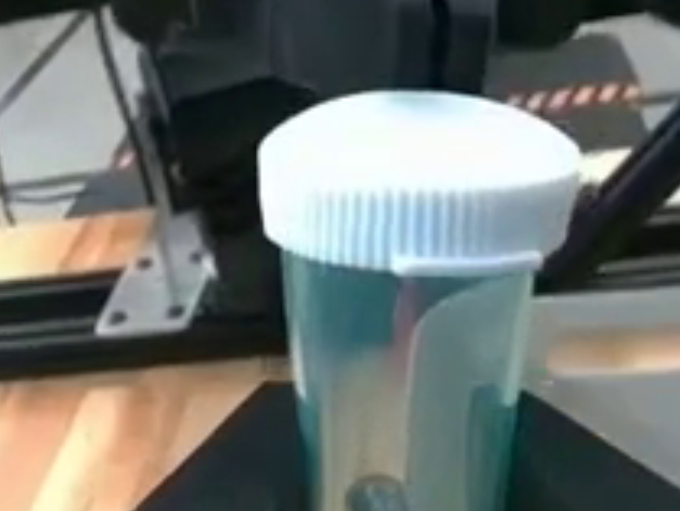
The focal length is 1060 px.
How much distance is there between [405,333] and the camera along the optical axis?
0.273ft

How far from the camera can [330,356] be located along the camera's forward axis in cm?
8.7

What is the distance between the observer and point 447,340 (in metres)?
0.08

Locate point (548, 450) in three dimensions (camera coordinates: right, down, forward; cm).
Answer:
(1.8, 1.6, 9.0)

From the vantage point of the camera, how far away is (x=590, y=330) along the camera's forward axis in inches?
14.97

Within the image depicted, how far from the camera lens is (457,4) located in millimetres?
109

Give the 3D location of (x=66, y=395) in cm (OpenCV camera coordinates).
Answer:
(-13.6, 6.9, 51.8)

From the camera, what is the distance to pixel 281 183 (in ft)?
0.28

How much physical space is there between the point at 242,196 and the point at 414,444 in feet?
1.33

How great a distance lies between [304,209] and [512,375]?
23 millimetres

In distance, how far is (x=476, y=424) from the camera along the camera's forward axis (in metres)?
0.09

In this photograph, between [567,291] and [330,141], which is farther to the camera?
[567,291]

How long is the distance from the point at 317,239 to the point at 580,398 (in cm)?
31.7

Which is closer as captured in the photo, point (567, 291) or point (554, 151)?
point (554, 151)

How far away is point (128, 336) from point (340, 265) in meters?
0.45

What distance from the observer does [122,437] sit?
0.48 metres

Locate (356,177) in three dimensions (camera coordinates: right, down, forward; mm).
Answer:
(1, -6, 82)

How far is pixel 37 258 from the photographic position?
64.2 centimetres

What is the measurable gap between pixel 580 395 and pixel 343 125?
0.31 meters

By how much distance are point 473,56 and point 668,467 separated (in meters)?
0.31
